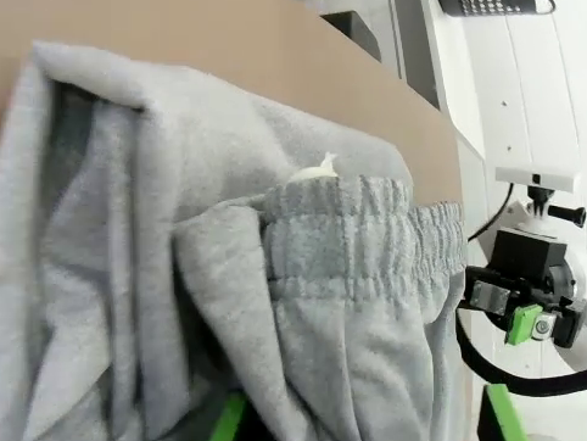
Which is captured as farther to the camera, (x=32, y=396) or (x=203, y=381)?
(x=203, y=381)

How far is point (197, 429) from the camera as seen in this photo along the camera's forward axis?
12.7 cm

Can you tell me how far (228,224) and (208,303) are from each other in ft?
0.07

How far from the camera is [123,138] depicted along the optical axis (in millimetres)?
101

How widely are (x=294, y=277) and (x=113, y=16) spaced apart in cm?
11.0

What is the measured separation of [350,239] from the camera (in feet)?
0.38

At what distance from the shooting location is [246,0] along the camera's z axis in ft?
0.68

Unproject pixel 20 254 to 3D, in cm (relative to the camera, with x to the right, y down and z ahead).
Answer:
(-7.4, 0.8, 10.3)

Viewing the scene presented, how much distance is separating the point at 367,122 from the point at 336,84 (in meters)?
0.05

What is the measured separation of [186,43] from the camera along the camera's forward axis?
0.17 meters

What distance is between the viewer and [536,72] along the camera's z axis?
4.752ft

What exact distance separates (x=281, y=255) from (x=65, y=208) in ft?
0.20

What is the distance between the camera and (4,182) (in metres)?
0.10

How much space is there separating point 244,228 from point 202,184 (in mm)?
23

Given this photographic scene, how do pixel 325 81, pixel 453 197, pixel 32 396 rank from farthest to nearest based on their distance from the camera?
pixel 453 197 → pixel 325 81 → pixel 32 396

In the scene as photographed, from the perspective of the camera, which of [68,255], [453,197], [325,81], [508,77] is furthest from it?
[508,77]

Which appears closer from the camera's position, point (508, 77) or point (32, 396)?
point (32, 396)

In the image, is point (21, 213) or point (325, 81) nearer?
point (21, 213)

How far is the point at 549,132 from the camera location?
145.3cm

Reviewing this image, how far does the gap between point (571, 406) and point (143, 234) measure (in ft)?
6.22

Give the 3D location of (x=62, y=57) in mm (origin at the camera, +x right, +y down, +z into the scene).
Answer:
(-59, -42, 97)

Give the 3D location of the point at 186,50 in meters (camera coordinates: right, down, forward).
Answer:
(-0.044, -0.070, 0.168)

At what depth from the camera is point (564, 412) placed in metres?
1.43
